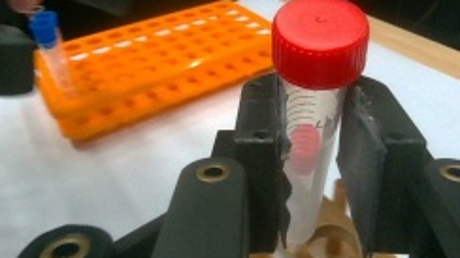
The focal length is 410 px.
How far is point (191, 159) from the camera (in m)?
0.35
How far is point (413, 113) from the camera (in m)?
0.40
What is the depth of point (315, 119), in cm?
8.7
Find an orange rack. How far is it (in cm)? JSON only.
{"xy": [149, 64], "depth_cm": 39.1}
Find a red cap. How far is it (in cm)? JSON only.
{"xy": [319, 27], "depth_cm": 7.1}
